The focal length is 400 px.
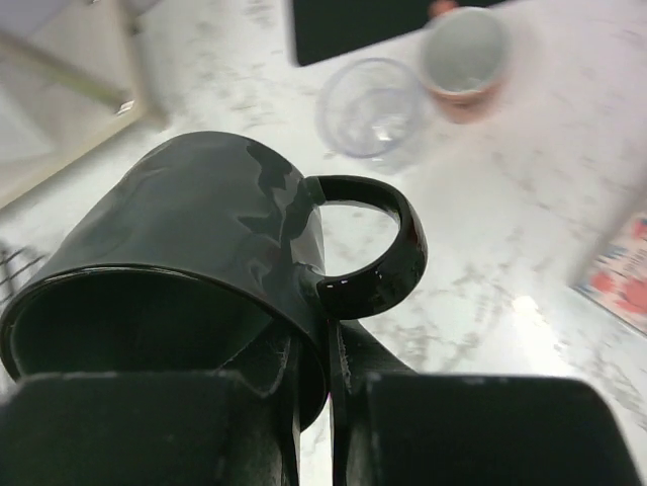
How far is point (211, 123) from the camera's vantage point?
486 mm

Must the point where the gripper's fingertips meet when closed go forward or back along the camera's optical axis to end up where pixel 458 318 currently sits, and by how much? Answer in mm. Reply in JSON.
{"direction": "forward", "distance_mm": 210}

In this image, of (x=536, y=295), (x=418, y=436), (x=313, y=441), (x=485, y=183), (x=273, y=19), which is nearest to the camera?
(x=418, y=436)

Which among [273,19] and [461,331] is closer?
[461,331]

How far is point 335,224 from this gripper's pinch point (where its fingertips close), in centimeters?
26.7

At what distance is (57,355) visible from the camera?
0.124 meters

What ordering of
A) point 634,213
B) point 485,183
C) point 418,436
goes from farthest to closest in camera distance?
1. point 485,183
2. point 634,213
3. point 418,436

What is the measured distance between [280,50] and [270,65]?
0.021m

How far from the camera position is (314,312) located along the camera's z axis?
0.360 feet

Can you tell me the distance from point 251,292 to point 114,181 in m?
0.528

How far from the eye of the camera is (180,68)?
0.514 m

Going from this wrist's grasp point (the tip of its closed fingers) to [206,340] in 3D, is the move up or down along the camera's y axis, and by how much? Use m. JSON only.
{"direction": "down", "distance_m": 0.019}

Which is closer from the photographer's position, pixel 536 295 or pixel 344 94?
pixel 536 295

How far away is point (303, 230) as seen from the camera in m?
0.129

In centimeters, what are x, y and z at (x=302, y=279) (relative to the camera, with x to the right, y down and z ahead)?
(-0.5, 1.0, 11.3)

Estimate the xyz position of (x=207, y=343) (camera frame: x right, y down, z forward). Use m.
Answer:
(-0.046, 0.040, 0.160)

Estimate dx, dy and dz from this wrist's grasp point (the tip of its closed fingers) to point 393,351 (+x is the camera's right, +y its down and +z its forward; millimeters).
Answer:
(71, 82, 229)

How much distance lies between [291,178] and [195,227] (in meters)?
0.051

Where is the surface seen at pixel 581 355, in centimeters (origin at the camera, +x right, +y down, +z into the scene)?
(21.3, 9.2, 32.0)

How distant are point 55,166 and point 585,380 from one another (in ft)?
2.043

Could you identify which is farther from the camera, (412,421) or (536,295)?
(536,295)

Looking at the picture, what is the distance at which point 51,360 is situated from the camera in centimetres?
12.2

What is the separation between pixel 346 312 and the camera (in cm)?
11.0

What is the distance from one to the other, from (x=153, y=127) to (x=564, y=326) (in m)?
0.509

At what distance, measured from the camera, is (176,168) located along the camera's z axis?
4.82 inches

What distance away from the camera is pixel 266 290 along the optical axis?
9.9 centimetres

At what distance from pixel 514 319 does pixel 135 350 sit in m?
0.307
